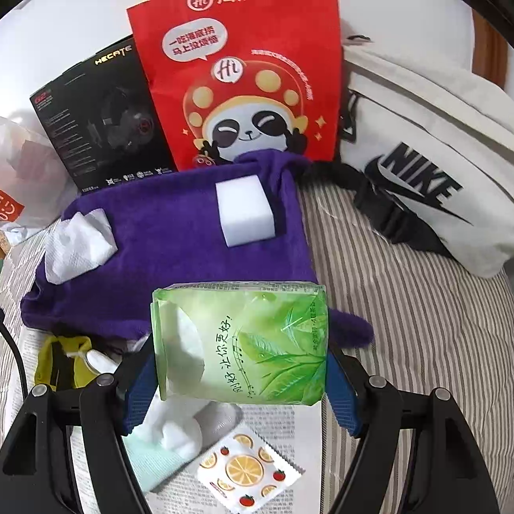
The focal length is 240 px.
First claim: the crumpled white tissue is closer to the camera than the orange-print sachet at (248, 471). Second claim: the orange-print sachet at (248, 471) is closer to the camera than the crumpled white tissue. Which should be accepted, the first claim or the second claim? The second claim
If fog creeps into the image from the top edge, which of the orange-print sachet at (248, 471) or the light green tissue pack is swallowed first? The light green tissue pack
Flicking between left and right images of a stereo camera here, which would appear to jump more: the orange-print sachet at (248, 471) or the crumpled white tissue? The orange-print sachet
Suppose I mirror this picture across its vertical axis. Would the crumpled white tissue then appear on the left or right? Right
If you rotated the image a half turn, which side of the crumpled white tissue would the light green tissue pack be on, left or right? Left
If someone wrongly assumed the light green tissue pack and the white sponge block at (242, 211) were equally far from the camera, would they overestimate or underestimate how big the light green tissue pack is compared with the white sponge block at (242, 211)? Overestimate
